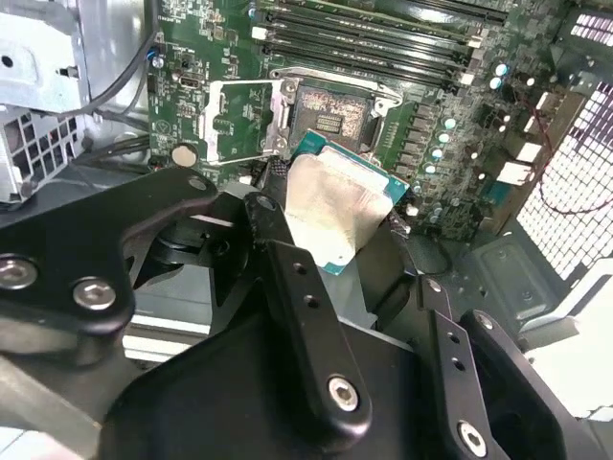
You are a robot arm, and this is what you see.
(1) Can you tell how far pixel (191, 360) is from the camera?
Solution: Approximately 6.3 cm.
(2) Looking at this photo, is the cpu cover at pixel (239, 119) or pixel (230, 269) farther from where the picture was taken?
Solution: The cpu cover at pixel (239, 119), it's more distant.
(3) Need the farther of pixel (222, 407) and pixel (416, 314) from the camera.
Solution: Pixel (416, 314).
(4) Any idea how far pixel (416, 314) is from the cpu cover at pixel (239, 119)?
Solution: Close to 24.3 cm.
(5) Find the distance between pixel (275, 379) and the camera.
Solution: The camera is 6.7 cm from pixel (275, 379).
